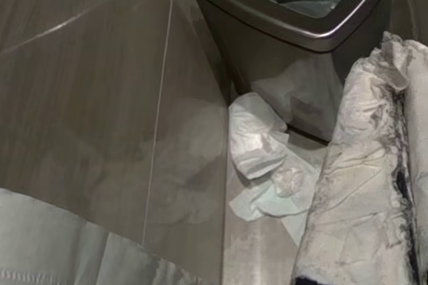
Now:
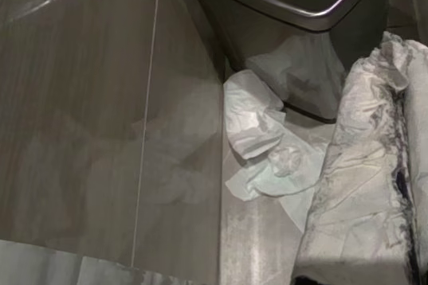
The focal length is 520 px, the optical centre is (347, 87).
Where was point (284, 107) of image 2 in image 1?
[287, 129]
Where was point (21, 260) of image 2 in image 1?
[59, 224]
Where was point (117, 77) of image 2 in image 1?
[132, 90]
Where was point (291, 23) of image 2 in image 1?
[296, 44]
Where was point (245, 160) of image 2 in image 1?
[249, 180]
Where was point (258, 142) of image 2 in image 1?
[262, 162]
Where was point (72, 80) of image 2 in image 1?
[93, 89]
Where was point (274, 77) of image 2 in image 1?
[278, 100]
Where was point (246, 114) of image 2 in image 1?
[251, 136]
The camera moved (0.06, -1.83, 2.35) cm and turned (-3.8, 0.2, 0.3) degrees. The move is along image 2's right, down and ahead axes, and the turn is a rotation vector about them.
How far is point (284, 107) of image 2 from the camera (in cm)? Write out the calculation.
Match in image 1: (287, 129)
Lens distortion: small
Corrected for the turn = (287, 129) rotated by (3.8, -0.2, -0.3) degrees = (285, 95)
Parallax in y = 95 − 107 = -12 px
Pixels from centre = 95 − 87 = 8 px
Depth = (focal length × move down − pixels from centre × move ahead) ÷ parallax = (520 × (-1.83) − 8 × 2.35) ÷ (-12) = (-951.6 − 18.8) ÷ (-12) = -970.4 ÷ (-12) = 80.9 cm
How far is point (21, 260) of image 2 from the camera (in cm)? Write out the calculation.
Match in image 1: (59, 224)
Lens distortion: too large to triangulate
Depth by eye ≈ 16.5 cm
